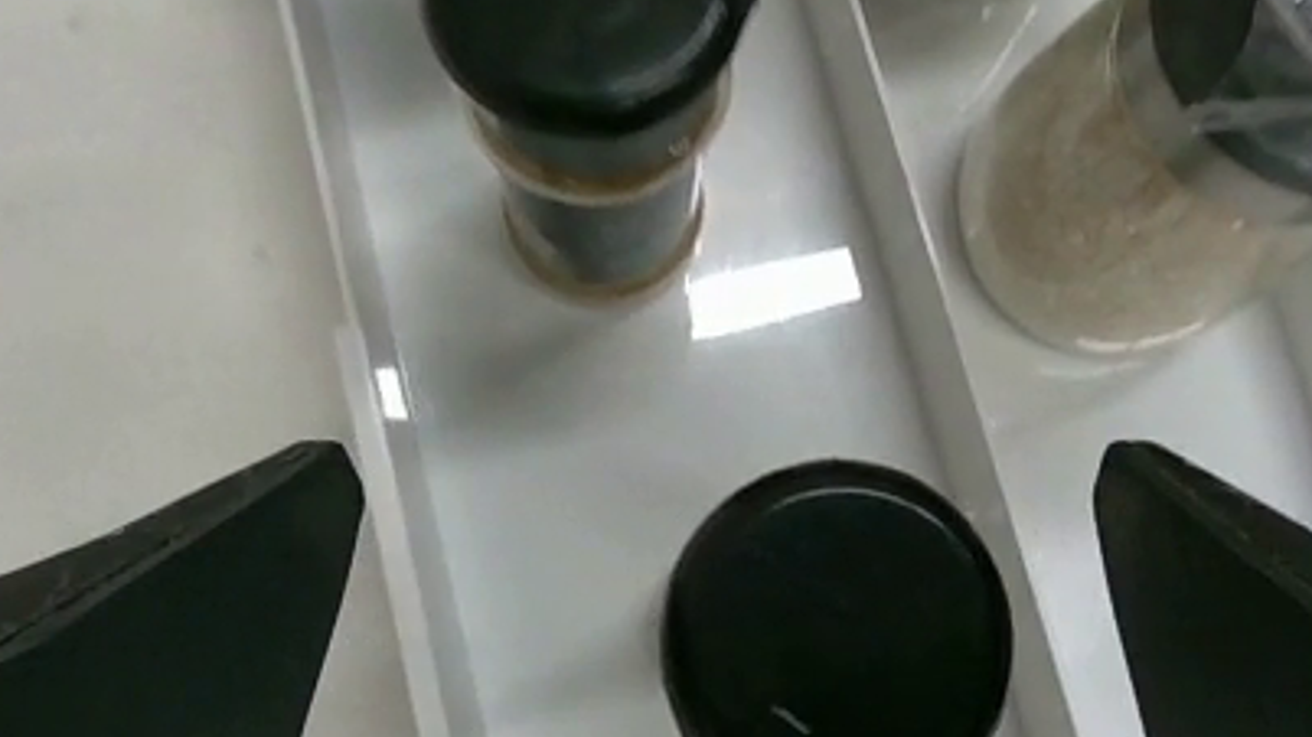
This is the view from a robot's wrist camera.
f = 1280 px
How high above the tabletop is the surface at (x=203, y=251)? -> Approximately 0 mm.
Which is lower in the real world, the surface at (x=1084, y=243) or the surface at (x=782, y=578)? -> The surface at (x=1084, y=243).
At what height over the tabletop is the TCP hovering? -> Approximately 106 mm.
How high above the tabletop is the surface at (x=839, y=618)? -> Approximately 111 mm.
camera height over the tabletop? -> Approximately 256 mm.
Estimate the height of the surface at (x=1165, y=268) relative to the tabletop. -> Approximately 49 mm.
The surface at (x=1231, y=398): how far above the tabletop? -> Approximately 0 mm.
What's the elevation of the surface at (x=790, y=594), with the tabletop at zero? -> Approximately 110 mm.
